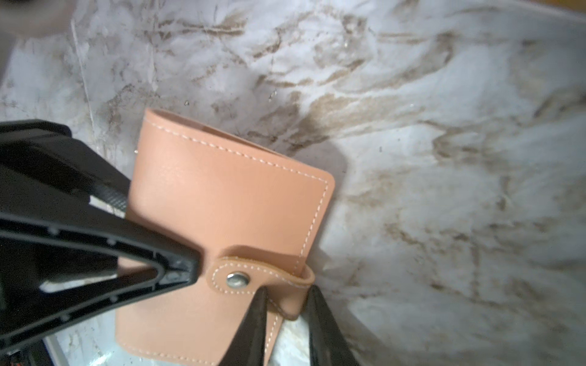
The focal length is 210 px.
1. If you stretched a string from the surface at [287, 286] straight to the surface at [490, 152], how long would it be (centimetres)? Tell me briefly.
The surface at [287, 286] and the surface at [490, 152] sit about 8.8 cm from each other.
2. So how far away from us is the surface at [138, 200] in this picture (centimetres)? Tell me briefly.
The range from the camera to the surface at [138, 200] is 7.8 cm.
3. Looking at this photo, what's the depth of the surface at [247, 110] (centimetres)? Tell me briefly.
In camera coordinates, the surface at [247, 110] has a depth of 11.3 cm.
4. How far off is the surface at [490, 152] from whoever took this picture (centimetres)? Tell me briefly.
Seen from the camera, the surface at [490, 152] lies at a depth of 7.0 cm.
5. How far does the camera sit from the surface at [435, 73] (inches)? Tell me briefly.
From the viewpoint of this photo, the surface at [435, 73] is 3.0 in away.
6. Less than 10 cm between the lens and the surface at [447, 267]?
yes
